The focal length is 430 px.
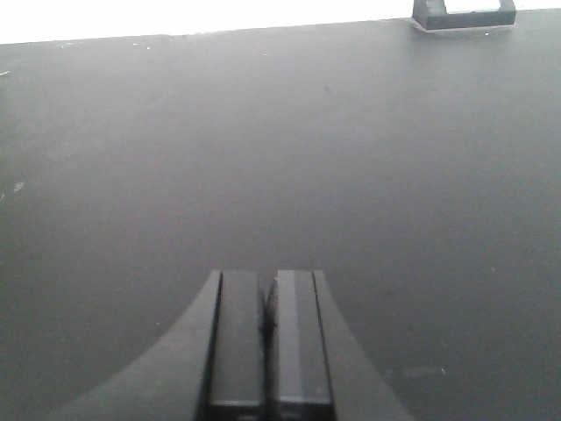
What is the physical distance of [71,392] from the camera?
0.22m

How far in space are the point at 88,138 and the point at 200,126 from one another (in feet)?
0.41

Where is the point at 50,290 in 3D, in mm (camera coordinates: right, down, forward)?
(-152, 69, 301)

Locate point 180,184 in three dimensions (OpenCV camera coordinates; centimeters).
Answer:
(-8.2, -0.6, 39.6)

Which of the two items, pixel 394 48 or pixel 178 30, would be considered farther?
pixel 178 30

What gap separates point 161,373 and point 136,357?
0.20 metres

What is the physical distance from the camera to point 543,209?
343mm

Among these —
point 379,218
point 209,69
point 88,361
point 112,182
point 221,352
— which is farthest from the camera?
point 209,69

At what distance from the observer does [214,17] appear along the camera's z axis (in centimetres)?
87.9

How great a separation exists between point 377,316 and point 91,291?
0.19m

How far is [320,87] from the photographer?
22.06 inches

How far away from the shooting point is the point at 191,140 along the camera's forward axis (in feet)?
1.53

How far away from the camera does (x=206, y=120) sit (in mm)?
507

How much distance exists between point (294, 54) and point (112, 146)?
1.108ft

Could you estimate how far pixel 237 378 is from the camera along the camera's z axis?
80 millimetres

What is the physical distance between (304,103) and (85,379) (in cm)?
38.9

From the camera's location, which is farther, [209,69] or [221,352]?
[209,69]

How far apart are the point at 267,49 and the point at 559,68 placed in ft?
1.40

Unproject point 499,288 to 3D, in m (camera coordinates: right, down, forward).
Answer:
(0.150, 0.064, 0.286)

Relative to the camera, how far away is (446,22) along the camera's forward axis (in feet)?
2.47

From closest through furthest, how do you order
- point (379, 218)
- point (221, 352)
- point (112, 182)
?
point (221, 352), point (379, 218), point (112, 182)

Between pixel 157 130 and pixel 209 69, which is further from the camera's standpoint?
pixel 209 69

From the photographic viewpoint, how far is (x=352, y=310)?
0.30m
